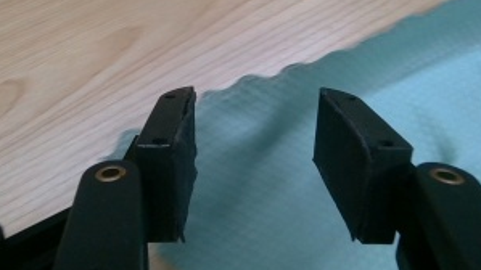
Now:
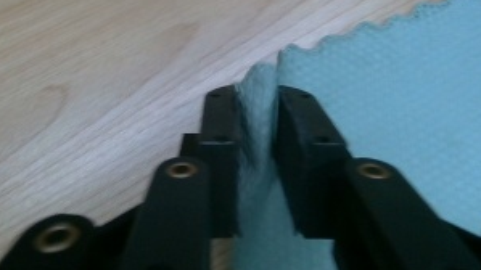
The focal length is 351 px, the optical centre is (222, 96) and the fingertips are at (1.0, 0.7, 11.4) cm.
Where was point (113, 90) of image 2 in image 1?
[65, 84]
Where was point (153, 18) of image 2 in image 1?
[104, 22]
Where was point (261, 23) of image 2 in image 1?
[198, 26]
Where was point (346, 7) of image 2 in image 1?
[274, 12]
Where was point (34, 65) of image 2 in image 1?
out of view
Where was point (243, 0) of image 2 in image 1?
[184, 7]
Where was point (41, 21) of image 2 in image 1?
[3, 25]
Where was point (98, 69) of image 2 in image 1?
[52, 66]
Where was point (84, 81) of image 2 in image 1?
[39, 76]
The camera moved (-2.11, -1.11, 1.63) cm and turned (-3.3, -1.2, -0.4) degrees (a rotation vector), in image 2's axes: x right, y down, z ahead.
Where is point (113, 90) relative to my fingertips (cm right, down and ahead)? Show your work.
In image 1: (65, 84)
Lens distortion: small
Corrected for the turn = (65, 84) rotated by (3.3, 1.2, 0.4) degrees = (73, 63)
Parallax in x = 73 - 113 = -40 px
Pixels from centre = 73 - 222 = -149 px
Depth = (focal length * move right - pixels from centre * move ahead) / parallax = (351 * (-2.11) - (-149) * 1.63) / (-40) = (-740.61 - (-242.87)) / (-40) = -497.74 / (-40) = 12.4 cm
Right of the camera = (x - centre x) * depth / focal length = (113 - 222) * 12.4 / 351 = -3.9 cm
Down from the camera = (y - centre y) * depth / focal length = (90 - 96) * 12.4 / 351 = -0.2 cm
From the fingertips = (right, down, depth) - fingertips = (-3.9, -0.2, 12.4) - (1.0, 0.7, 11.4) = (-4.9, -0.9, 1.0) cm
Between the fingers? maybe
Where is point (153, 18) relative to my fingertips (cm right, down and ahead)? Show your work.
In image 1: (104, 22)
Lens distortion: small
Corrected for the turn = (104, 22) rotated by (3.3, 1.2, 0.4) degrees = (111, 0)
Parallax in x = 111 - 153 = -42 px
Pixels from centre = 111 - 222 = -111 px
Depth = (focal length * move right - pixels from centre * move ahead) / parallax = (351 * (-2.11) - (-111) * 1.63) / (-42) = (-740.61 - (-180.93)) / (-42) = -559.68 / (-42) = 13.3 cm
Right of the camera = (x - centre x) * depth / focal length = (153 - 222) * 13.3 / 351 = -2.6 cm
Down from the camera = (y - centre y) * depth / focal length = (18 - 96) * 13.3 / 351 = -3.0 cm
From the fingertips = (right, down, depth) - fingertips = (-2.6, -3.0, 13.3) - (1.0, 0.7, 11.4) = (-3.6, -3.7, 1.9) cm
Between the fingers? no
